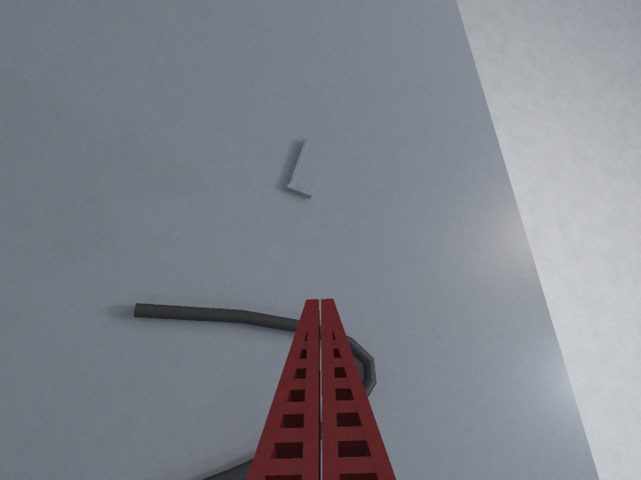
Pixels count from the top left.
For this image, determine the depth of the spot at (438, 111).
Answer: Depth: 305 mm.
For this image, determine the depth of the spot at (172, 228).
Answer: Depth: 209 mm.
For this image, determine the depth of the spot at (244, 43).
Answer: Depth: 279 mm.
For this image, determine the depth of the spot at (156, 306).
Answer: Depth: 185 mm.
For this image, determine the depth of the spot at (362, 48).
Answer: Depth: 312 mm.
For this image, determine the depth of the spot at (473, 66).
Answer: Depth: 342 mm.
